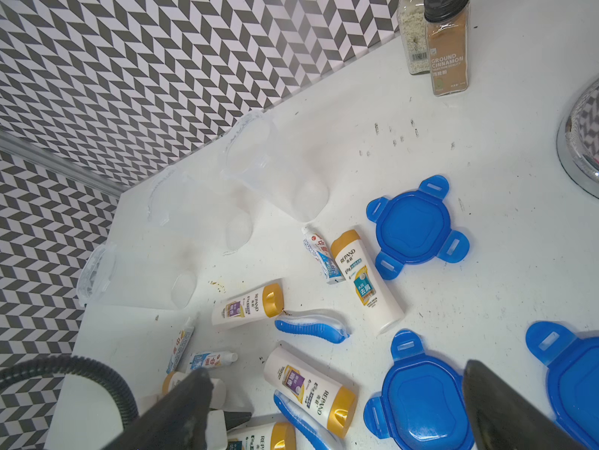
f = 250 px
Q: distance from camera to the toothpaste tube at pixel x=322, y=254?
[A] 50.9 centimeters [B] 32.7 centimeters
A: B
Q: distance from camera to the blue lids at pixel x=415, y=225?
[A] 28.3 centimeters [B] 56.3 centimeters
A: A
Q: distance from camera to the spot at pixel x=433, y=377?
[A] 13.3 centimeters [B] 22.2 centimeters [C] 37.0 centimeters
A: B
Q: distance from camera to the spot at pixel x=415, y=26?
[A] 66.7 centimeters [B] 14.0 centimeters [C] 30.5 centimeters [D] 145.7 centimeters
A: C
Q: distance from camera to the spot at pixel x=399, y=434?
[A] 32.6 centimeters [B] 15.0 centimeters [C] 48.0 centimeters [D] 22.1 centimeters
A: D
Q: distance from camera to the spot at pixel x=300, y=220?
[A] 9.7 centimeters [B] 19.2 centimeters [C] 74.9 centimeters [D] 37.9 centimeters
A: D
